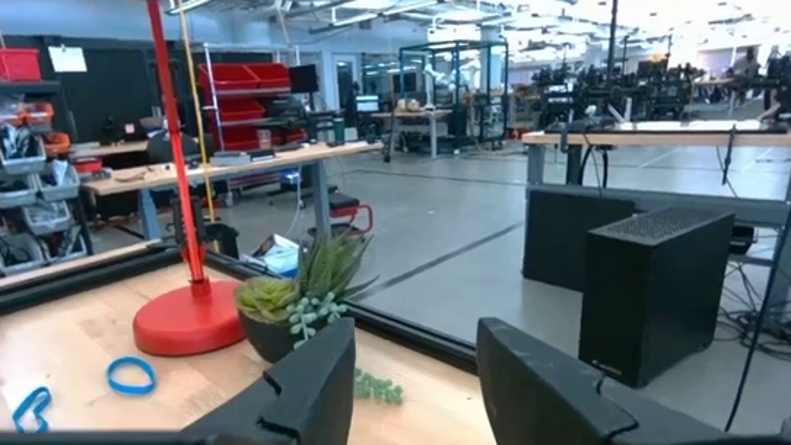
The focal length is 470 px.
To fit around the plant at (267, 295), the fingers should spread 6.0 centimetres.
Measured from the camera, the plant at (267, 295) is 43.7 centimetres away.
